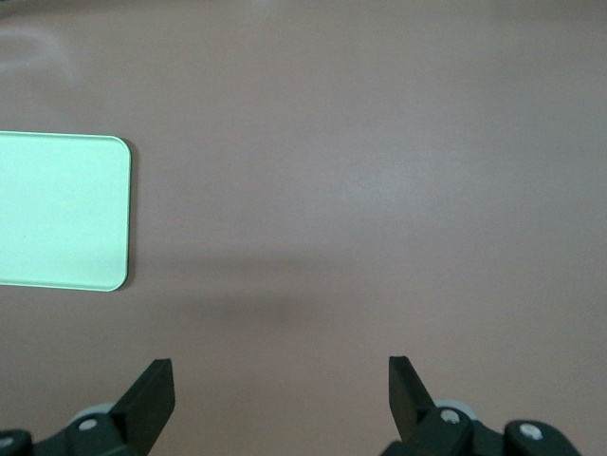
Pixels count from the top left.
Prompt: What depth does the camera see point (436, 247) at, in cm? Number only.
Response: 60.5

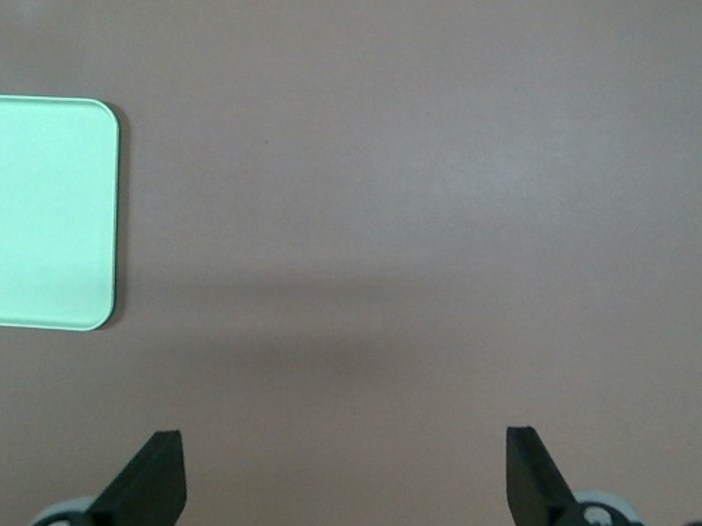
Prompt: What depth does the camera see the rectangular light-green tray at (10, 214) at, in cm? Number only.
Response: 65.4

